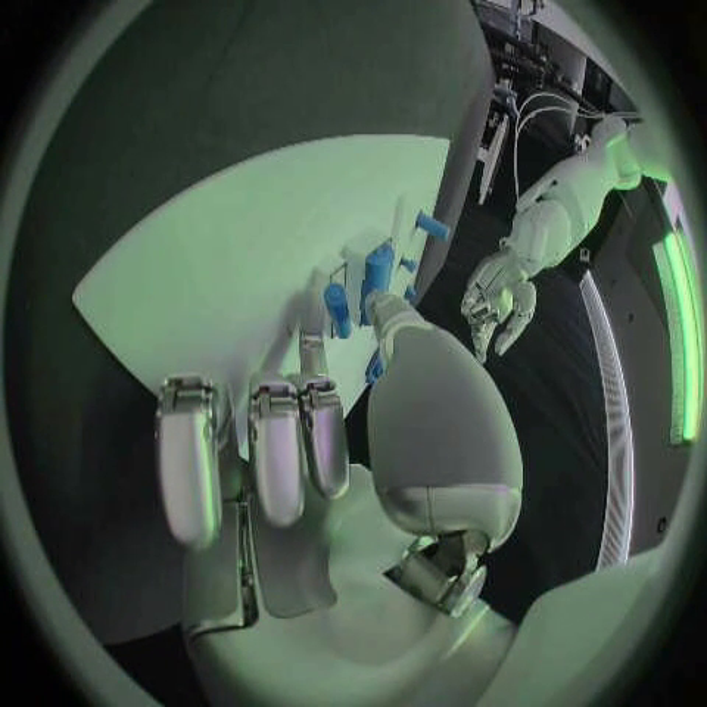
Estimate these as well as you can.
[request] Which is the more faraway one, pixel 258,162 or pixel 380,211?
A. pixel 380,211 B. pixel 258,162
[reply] A
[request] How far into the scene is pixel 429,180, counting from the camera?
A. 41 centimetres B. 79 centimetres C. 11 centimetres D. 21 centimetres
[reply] D
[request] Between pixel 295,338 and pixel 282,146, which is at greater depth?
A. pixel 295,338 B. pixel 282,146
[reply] A
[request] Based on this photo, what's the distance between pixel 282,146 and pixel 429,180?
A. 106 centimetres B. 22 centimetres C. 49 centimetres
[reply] B
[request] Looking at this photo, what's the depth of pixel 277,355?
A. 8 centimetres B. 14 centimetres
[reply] B
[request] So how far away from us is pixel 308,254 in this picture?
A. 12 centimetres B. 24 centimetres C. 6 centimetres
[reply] A
